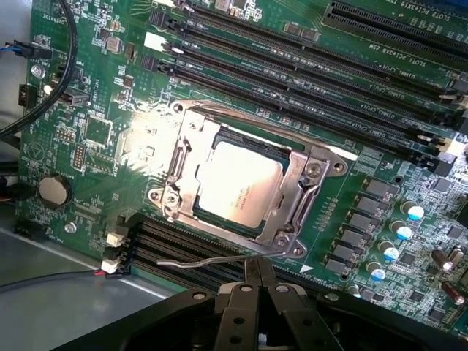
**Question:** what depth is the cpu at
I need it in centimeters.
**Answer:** Around 15.9 cm

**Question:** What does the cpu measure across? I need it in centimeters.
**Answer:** Around 4.3 cm

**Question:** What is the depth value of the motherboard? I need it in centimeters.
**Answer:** Around 16.7 cm

